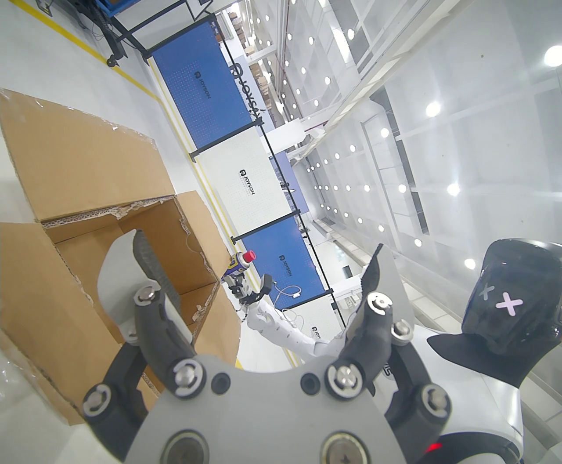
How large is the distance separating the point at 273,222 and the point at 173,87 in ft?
7.87

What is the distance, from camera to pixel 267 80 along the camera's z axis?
21.450 feet

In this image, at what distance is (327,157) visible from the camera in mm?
7063

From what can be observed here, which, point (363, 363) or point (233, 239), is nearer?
point (363, 363)

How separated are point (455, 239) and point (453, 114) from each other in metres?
2.63

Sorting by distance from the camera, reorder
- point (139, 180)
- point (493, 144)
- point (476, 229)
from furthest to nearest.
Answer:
point (476, 229)
point (493, 144)
point (139, 180)

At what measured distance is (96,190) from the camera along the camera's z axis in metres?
0.24

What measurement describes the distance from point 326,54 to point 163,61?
4124mm

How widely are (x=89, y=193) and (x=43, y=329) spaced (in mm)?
179

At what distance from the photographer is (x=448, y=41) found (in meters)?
3.12

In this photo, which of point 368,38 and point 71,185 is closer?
point 71,185

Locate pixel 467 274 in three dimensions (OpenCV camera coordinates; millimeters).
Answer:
(4530, 882, 4537)

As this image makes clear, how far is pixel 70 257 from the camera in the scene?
1.077 ft

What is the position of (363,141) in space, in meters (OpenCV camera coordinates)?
(2.616, -2.594, 5.679)

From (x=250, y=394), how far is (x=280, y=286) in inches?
143.16

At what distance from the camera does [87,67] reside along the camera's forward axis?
1.51 m

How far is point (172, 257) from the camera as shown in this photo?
19.53 inches

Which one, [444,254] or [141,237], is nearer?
[141,237]

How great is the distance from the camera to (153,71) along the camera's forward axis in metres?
2.85

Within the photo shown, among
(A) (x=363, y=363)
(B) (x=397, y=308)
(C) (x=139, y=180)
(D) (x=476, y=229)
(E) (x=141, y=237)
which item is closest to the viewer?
(A) (x=363, y=363)

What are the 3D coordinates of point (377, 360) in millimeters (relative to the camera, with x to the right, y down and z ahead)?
(33, 38, 62)

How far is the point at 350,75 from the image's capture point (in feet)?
15.60

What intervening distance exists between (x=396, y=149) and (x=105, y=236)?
20.267ft
